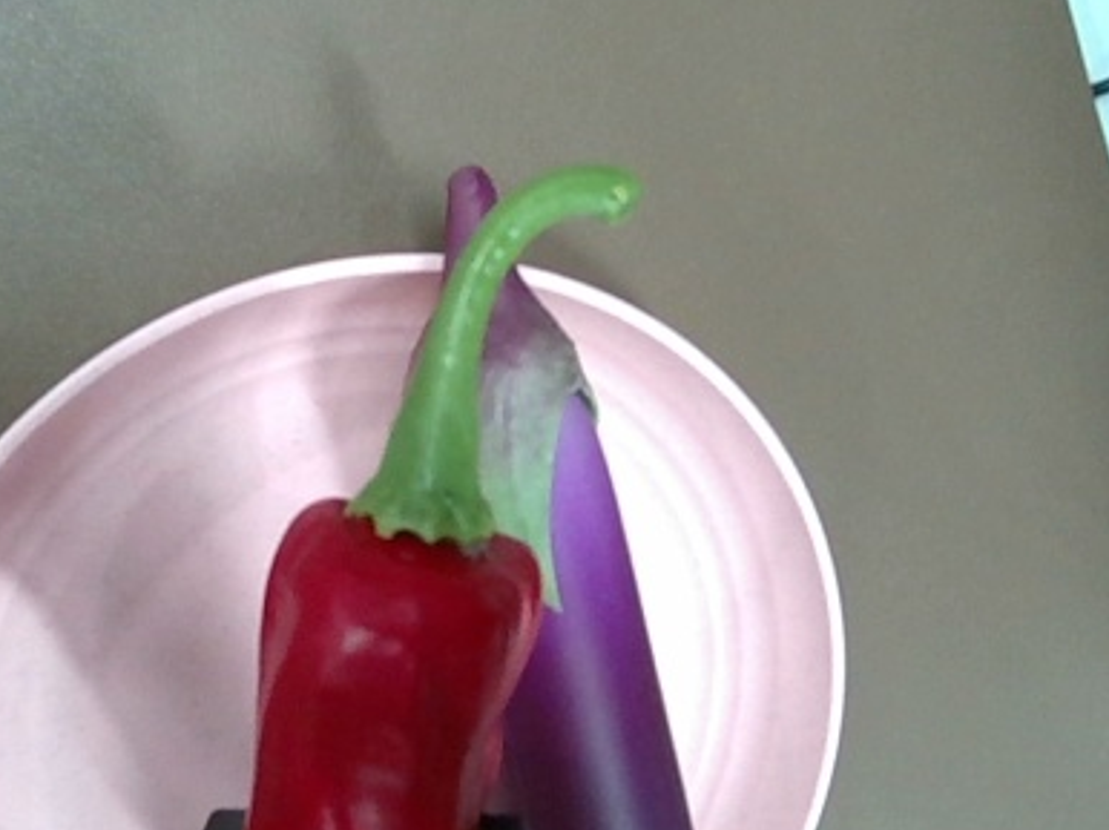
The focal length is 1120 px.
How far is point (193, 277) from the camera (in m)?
0.21
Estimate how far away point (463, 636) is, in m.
0.13
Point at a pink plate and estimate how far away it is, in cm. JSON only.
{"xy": [53, 733], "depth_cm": 21.3}
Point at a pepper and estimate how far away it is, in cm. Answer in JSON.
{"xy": [403, 604], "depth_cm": 13.2}
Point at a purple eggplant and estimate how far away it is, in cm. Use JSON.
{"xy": [587, 745], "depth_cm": 19.3}
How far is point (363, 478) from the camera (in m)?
0.22
